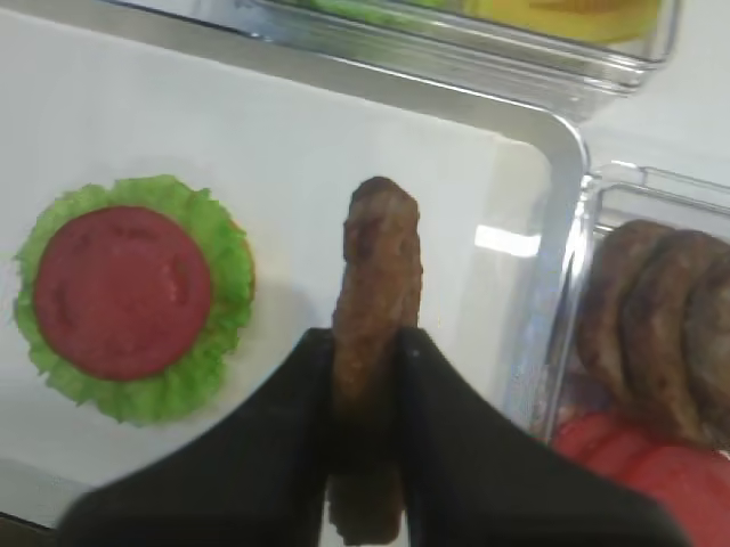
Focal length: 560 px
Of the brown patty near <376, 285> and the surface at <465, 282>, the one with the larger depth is the surface at <465, 282>.
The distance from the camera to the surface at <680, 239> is 23.3 centimetres.
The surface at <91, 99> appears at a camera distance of 30.4 centimetres.
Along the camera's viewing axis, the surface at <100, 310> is 26.0 centimetres out.
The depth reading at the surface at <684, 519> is 24.5 centimetres.
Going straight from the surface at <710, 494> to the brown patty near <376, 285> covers 22.4 centimetres.
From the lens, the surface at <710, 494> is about 24.9 centimetres away.
